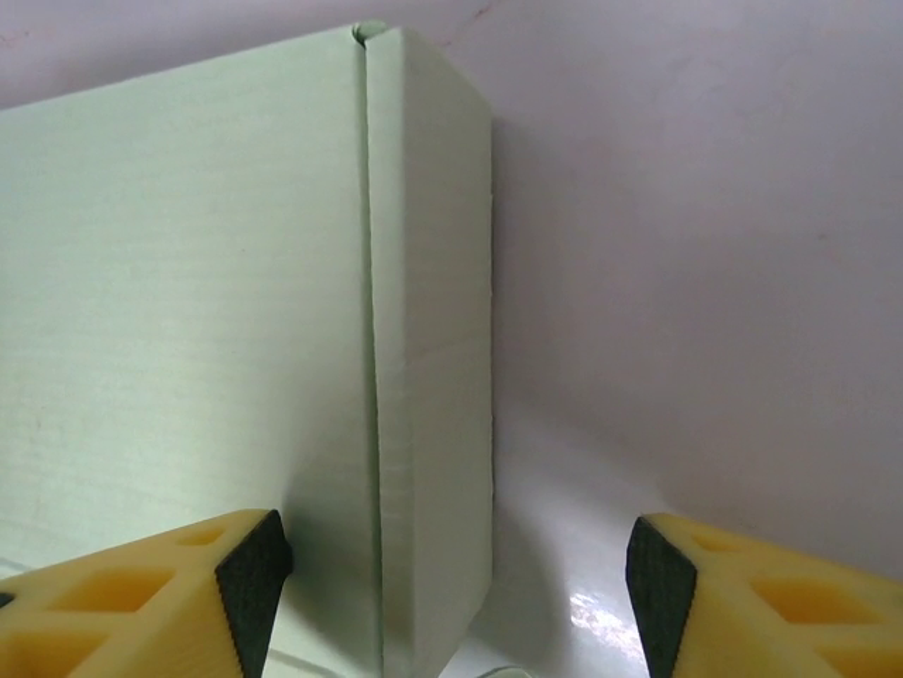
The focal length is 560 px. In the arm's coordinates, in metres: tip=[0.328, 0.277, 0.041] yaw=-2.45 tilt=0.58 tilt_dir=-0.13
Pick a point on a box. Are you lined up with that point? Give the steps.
Box: at (431, 325)
Going straight down, the gripper lands at: (456, 537)
Offset right in the image ≈ -0.004 m
Offset up in the image ≈ 0.036 m
Image right, in the arm's axes = (cos(yaw), sin(yaw)) = (cos(-2.45), sin(-2.45)) = (-0.770, -0.638)
Image up, in the arm's axes = (-sin(yaw), cos(yaw)) = (0.638, -0.770)
Move = offset right * image right + offset up * image up = -0.004 * (-0.770, -0.638) + 0.036 * (0.638, -0.770) = (0.026, -0.025) m
New position = tip + move = (0.328, 0.277) + (0.026, -0.025) = (0.354, 0.252) m
Length of the move = sqrt(0.026^2 + (-0.025)^2) = 0.036 m
Lined up (within 0.02 m)? 0.036 >= 0.02, so no
